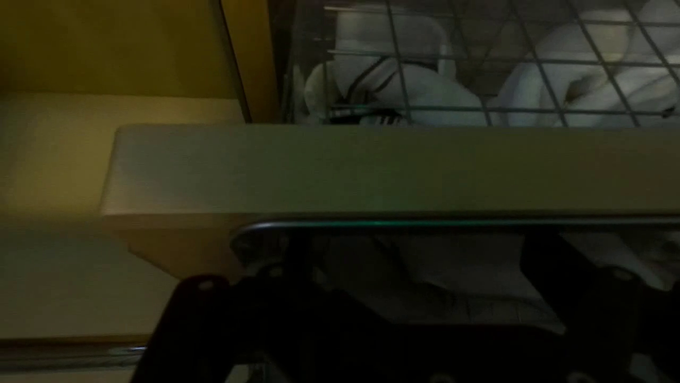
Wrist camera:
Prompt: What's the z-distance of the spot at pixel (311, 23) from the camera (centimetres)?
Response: Close to 28.0 cm.

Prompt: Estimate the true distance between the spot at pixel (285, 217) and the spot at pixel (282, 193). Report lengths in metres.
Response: Close to 0.008 m.

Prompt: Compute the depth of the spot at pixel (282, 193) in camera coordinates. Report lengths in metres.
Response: That's 0.133 m.

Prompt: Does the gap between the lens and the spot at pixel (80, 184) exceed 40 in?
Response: no

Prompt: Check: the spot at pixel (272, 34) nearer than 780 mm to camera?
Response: yes

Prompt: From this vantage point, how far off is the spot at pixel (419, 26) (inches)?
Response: Around 10.9 in.

